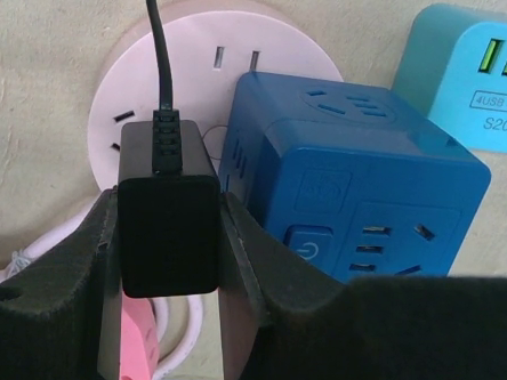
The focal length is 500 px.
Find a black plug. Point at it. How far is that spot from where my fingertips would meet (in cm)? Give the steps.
Where the fingertips would meet: pixel (174, 213), depth: about 14.8 cm
Black plug: pixel (169, 197), depth: about 12.2 cm
Ahead = object depth - fingertip depth = 12.2 - 14.8 = -2.6 cm
Right of the fingertips: about -0.1 cm
Down from the fingertips: about -0.8 cm
Straight-line distance = sqrt(ahead^2 + right^2 + down^2) = sqrt((-2.6)^2 + (-0.1)^2 + (-0.8)^2) = 2.7 cm
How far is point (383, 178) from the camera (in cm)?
13.7
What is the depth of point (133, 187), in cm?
12.0
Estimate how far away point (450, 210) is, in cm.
14.2
